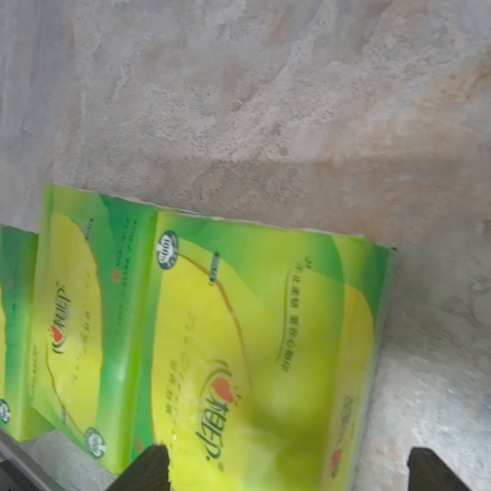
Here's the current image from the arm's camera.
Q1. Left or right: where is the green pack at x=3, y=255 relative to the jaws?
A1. left

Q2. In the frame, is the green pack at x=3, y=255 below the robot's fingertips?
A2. no

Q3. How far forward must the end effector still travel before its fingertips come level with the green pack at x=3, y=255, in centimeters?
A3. 14.5 cm

